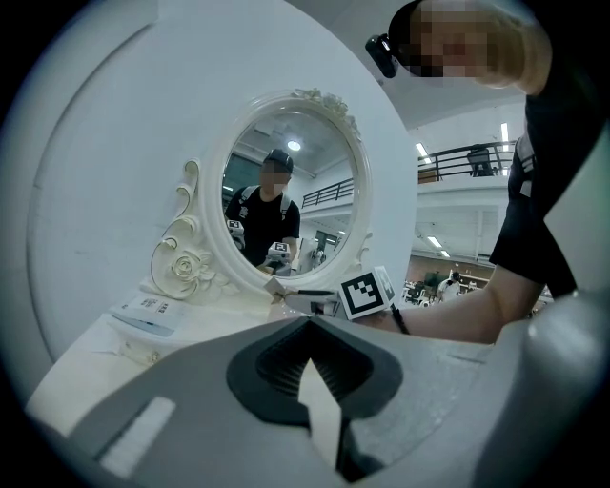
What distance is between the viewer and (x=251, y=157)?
33.2 centimetres

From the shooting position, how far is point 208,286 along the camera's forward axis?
29.0cm

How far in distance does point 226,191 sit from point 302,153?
25.6 centimetres

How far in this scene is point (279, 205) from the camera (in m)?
0.39

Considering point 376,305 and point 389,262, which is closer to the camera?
point 376,305

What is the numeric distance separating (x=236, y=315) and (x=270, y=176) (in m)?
0.37

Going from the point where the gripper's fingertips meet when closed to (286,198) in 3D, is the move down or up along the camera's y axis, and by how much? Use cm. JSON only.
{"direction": "up", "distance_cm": 18.7}

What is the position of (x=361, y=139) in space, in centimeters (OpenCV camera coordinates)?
(21.5, -40.5, 45.9)

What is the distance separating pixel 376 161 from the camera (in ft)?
1.76

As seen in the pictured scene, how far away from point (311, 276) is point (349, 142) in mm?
510

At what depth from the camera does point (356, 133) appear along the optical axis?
1.451ft

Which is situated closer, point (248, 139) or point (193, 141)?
point (193, 141)

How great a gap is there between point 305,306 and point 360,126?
2.241 ft

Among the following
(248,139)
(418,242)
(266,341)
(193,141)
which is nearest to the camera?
(266,341)

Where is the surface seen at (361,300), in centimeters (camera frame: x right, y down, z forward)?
(8.3, 8.3, 19.8)

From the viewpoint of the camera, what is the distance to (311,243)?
1.479ft

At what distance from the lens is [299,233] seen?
1.414 ft

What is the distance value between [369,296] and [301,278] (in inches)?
10.11

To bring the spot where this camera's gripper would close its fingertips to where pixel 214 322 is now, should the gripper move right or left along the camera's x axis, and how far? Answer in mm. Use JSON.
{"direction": "left", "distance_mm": 201}

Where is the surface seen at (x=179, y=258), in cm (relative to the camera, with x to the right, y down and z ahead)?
(-26.7, 2.9, 24.6)

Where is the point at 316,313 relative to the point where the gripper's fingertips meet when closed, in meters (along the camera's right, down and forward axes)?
(0.012, 0.069, 0.133)

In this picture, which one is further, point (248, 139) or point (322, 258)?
point (322, 258)

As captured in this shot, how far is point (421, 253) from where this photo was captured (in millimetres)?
4139

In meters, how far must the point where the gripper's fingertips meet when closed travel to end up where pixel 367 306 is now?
0.12

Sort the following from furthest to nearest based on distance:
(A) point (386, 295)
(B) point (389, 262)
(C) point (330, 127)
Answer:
(B) point (389, 262)
(C) point (330, 127)
(A) point (386, 295)

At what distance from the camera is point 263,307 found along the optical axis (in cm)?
35.7

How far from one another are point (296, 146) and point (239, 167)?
189mm
